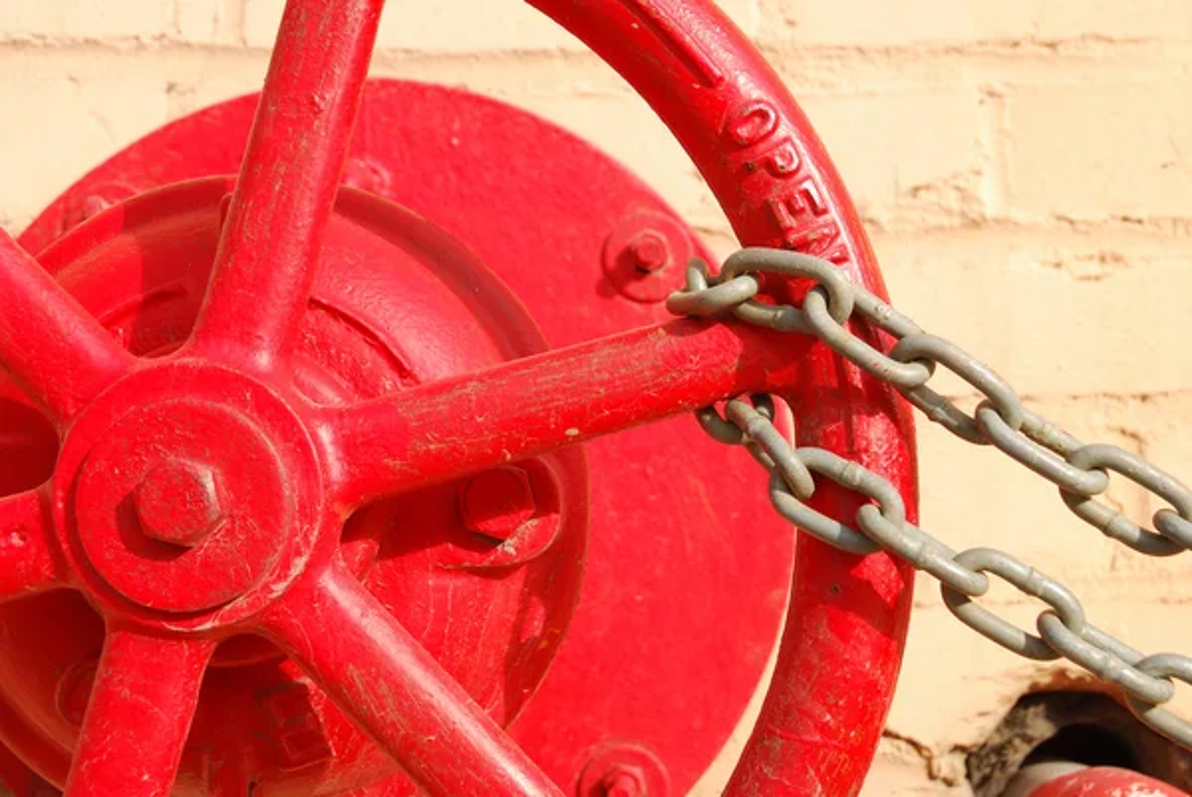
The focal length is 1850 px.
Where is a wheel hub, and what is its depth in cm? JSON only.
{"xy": [189, 489], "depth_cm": 60.5}
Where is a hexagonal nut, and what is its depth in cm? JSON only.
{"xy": [179, 503], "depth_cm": 60.5}
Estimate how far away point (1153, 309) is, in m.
0.905
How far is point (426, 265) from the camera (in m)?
0.742
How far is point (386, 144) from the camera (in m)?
0.827
